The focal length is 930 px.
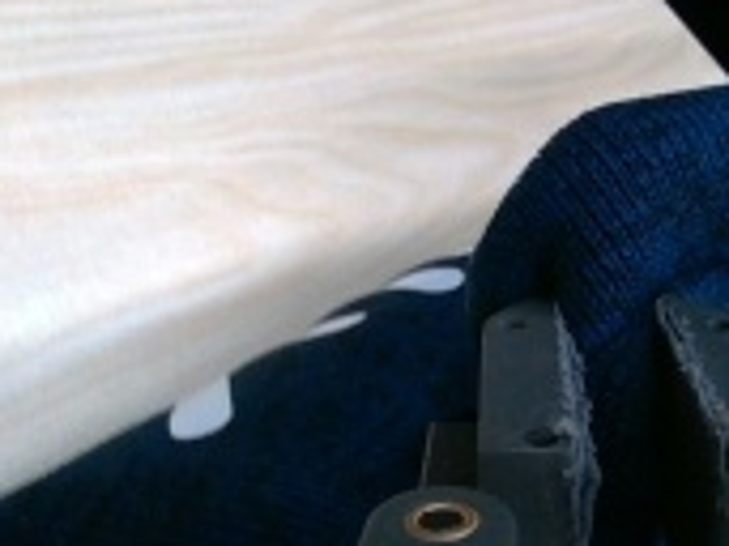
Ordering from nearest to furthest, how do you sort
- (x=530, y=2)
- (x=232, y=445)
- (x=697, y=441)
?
1. (x=697, y=441)
2. (x=232, y=445)
3. (x=530, y=2)

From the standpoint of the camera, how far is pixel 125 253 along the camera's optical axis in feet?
0.681

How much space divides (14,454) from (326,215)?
102 mm

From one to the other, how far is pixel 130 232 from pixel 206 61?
6.7cm

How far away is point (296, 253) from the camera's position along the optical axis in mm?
233

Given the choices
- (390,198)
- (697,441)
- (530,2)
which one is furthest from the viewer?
(530,2)

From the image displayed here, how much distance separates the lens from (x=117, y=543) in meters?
0.130

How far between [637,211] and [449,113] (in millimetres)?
196

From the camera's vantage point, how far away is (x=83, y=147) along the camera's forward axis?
21.9 centimetres

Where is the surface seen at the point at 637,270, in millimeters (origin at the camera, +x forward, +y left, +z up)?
(110, -34, 0)

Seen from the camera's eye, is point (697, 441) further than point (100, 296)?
No

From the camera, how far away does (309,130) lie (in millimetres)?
263

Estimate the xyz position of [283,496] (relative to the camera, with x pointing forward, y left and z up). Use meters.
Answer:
(0.129, 0.011, -0.031)

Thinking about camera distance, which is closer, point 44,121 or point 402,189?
point 44,121

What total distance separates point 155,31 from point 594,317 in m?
0.180

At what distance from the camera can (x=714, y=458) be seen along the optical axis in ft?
0.246

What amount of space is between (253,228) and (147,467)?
0.317ft

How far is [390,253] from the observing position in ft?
0.820

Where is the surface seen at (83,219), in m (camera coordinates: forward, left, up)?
(0.207, 0.057, 0.011)

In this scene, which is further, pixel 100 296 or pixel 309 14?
pixel 309 14

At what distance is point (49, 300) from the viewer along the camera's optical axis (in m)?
0.192

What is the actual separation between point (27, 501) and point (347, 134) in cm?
15.2

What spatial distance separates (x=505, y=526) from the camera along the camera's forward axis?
0.070 metres
